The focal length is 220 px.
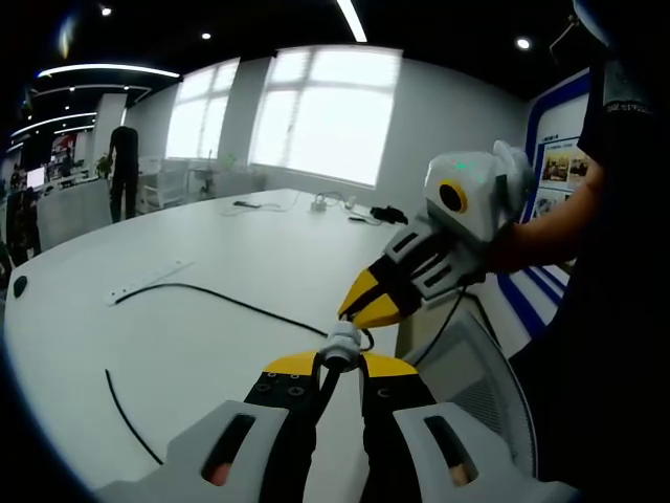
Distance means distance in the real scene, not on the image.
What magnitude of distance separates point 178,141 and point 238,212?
12.688ft

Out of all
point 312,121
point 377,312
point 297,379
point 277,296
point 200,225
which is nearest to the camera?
point 297,379

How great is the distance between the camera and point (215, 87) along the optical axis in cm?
255.4

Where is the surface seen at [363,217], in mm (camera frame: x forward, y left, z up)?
(1554, -176, 259)

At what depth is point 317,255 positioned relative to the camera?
77.8cm

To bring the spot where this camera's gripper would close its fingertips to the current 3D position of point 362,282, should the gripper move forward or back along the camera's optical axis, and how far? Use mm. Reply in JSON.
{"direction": "forward", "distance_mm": 80}

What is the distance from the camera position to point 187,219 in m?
0.842

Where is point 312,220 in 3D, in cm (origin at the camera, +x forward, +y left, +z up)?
(119.4, 14.4, 18.2)

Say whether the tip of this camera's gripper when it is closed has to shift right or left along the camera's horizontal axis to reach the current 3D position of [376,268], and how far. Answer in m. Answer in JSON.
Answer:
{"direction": "right", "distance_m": 0.030}

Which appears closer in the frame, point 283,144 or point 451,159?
point 451,159

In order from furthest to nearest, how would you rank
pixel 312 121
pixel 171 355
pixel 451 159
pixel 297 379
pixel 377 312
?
pixel 312 121, pixel 171 355, pixel 377 312, pixel 451 159, pixel 297 379

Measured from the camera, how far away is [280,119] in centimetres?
243.7

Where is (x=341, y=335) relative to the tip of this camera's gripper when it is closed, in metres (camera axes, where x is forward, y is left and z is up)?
(0.006, 0.002, 0.012)

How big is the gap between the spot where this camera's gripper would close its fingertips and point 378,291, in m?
0.085

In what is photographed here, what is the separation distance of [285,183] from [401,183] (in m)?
1.421

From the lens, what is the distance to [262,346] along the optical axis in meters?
0.355

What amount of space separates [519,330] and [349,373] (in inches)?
69.70

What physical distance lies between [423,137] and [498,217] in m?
2.296

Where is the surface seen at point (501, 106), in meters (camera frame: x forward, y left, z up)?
(1.495, -1.760, 1.593)

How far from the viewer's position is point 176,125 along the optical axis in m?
3.028

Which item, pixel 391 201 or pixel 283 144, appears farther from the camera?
pixel 283 144

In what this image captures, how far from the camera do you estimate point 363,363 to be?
102mm

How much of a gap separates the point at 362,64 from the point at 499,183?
281.3 cm

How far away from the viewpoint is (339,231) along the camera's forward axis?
111.7cm

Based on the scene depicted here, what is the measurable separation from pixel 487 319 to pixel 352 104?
274.0 centimetres

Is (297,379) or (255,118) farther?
(255,118)

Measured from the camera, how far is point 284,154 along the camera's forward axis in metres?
2.569
